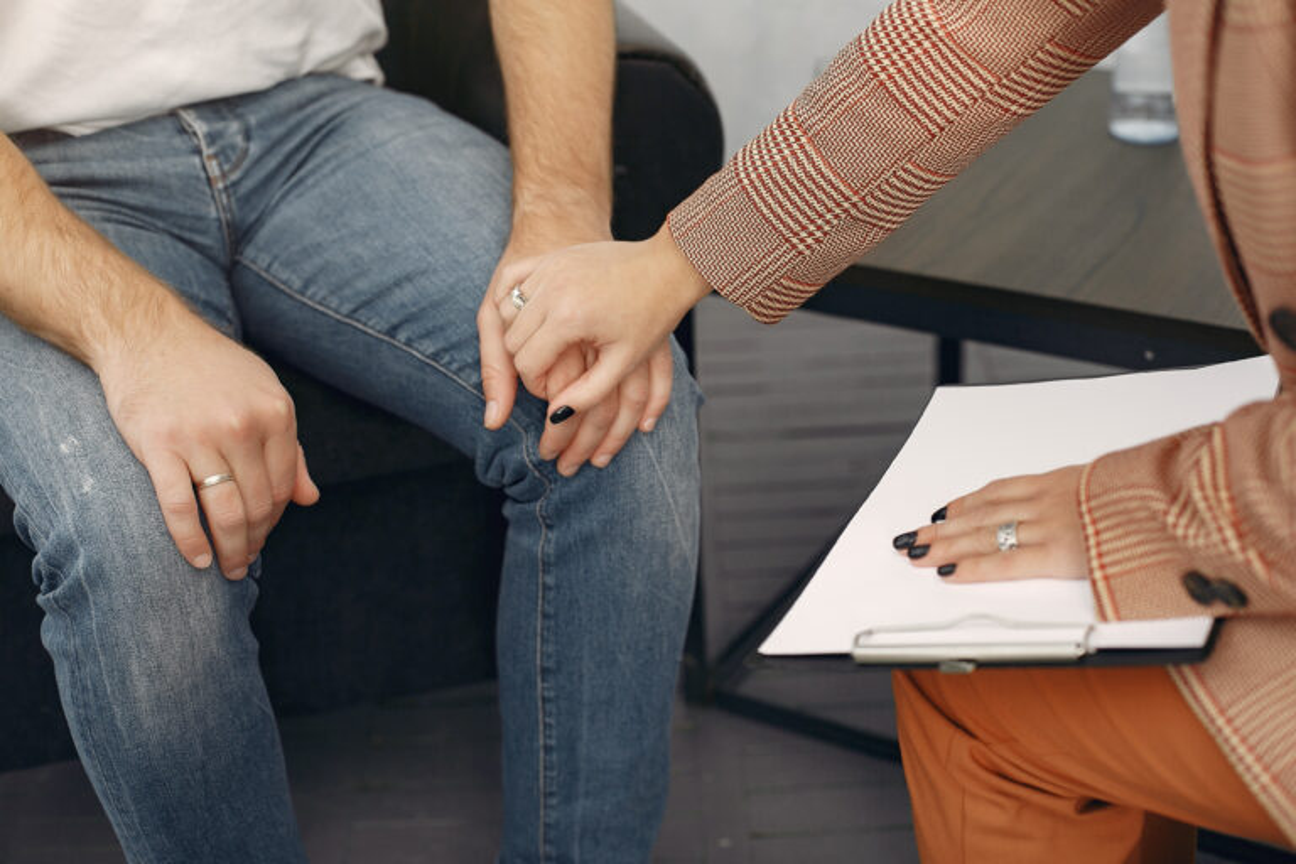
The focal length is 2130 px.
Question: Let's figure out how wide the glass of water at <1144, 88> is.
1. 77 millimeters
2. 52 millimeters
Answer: 2

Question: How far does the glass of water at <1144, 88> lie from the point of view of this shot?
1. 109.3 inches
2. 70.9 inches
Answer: 2

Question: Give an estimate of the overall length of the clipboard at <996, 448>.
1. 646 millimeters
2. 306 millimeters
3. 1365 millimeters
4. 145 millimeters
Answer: 2

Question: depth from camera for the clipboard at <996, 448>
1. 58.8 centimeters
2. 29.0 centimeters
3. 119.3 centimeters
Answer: 3

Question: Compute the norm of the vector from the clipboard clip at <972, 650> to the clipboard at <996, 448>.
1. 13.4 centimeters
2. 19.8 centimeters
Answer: 2

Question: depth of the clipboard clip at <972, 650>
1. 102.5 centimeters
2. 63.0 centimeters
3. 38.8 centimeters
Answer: 1

